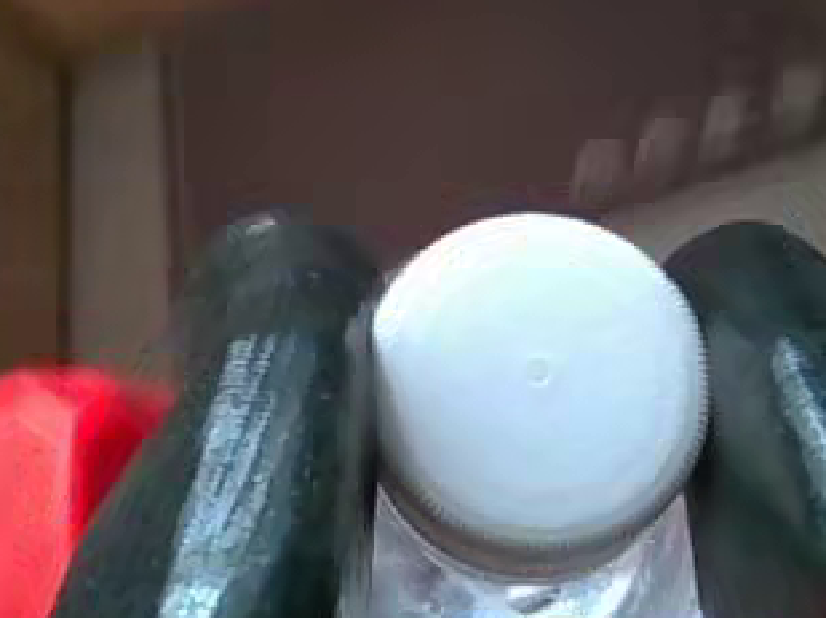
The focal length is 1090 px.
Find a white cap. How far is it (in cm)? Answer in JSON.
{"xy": [538, 346], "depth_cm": 8.1}
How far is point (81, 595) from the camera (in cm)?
6.0
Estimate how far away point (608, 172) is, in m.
1.027
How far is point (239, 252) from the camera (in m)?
0.086
